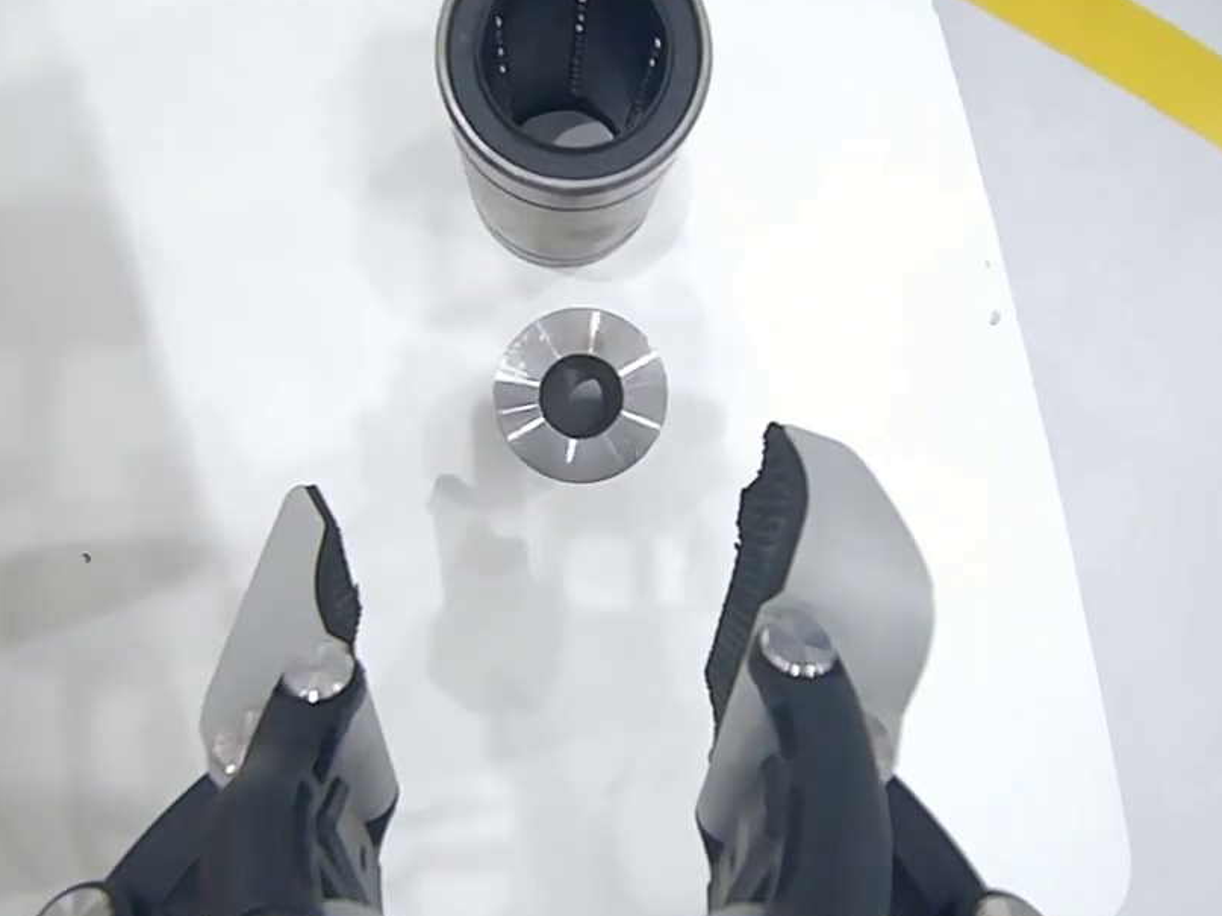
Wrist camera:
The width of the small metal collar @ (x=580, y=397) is 3.7 centimeters.
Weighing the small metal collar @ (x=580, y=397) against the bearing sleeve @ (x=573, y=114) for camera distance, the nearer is the small metal collar.
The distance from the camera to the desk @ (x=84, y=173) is 19.7 centimeters.
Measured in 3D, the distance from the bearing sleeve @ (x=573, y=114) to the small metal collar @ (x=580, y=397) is 9.5 centimeters.
